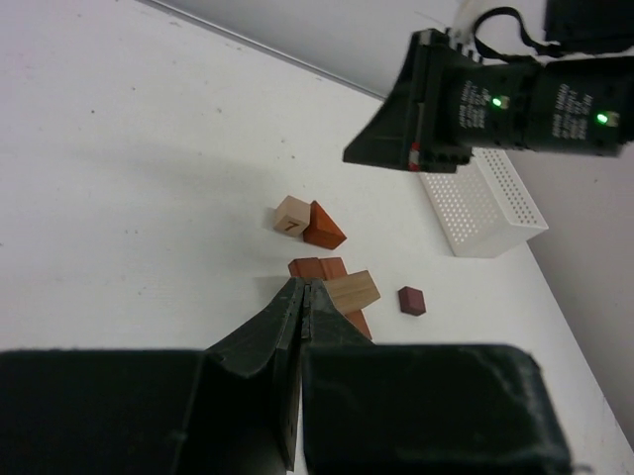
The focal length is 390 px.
the tan cube at pixel (293, 212) span across ... 1.5 in
direct distance the tan cube at pixel (293, 212)–the small dark-red cube at pixel (410, 297) ... 7.1 in
